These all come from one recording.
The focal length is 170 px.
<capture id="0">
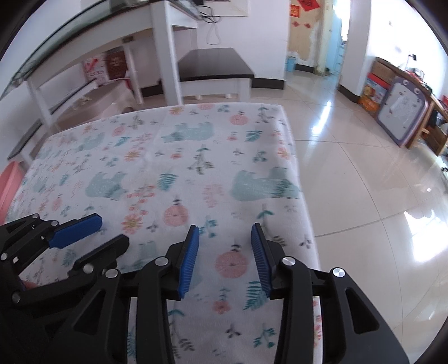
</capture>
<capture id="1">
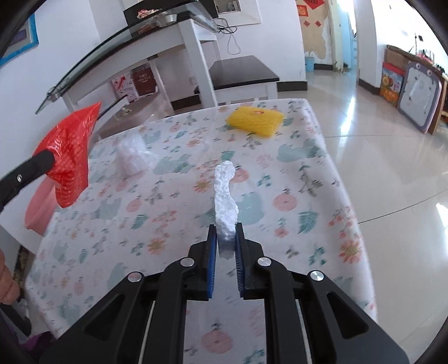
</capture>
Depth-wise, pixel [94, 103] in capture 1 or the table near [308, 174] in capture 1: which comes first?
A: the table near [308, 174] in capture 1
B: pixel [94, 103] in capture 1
A

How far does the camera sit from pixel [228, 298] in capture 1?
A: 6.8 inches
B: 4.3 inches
B

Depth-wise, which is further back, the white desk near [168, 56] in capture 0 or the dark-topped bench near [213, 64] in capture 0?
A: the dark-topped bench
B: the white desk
A

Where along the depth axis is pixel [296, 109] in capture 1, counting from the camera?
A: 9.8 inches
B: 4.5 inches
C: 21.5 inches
A

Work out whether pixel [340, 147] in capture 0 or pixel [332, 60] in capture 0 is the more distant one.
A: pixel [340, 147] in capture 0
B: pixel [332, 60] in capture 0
B

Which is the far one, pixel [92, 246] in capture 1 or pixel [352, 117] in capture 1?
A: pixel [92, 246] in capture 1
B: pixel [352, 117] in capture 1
B

